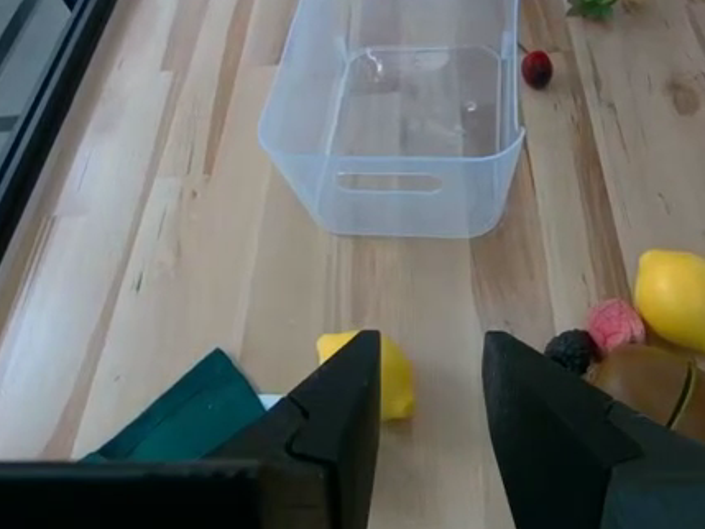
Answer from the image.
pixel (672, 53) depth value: 368 mm
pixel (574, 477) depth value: 65 mm
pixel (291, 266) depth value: 338 mm
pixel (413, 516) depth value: 255 mm
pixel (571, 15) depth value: 404 mm
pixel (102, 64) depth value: 476 mm
